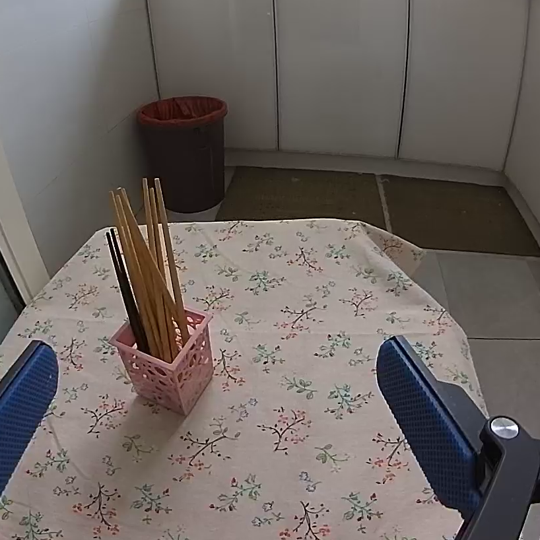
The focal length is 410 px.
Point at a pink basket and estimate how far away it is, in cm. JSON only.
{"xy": [175, 385], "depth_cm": 37.8}
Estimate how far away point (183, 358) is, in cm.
36.3
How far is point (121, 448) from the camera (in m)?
0.383
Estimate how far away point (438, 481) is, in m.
0.073
